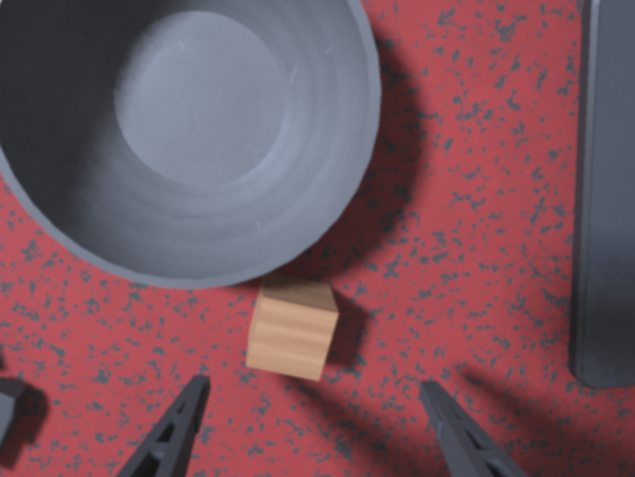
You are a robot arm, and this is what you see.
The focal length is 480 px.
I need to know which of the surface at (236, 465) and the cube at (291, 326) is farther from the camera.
The surface at (236, 465) is further away.
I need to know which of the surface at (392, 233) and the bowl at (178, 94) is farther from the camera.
The surface at (392, 233) is further away.
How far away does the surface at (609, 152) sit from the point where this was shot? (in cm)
The depth is 17.6 cm.
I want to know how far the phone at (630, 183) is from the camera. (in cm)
Estimated at 18.0 cm.
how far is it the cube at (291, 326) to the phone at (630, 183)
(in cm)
Somewhere around 13.3 cm.
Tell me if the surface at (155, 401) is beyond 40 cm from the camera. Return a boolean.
false
